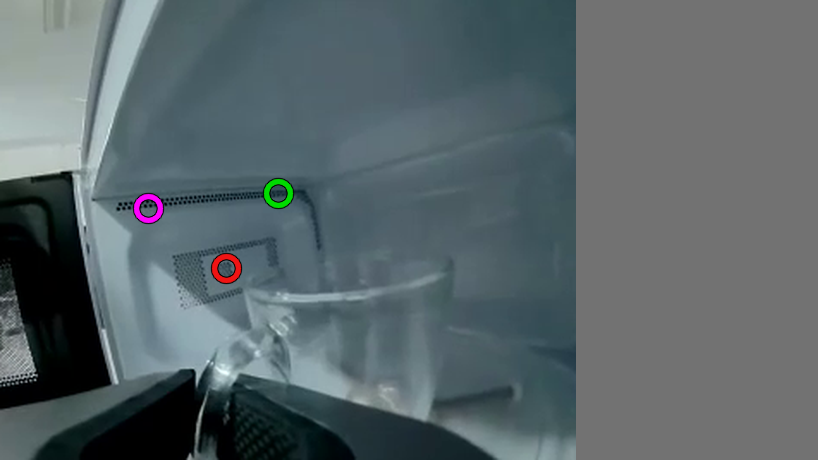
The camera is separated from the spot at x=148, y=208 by 187 millimeters.
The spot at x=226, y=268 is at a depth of 251 millimeters.
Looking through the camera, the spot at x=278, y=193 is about 299 millimeters away.
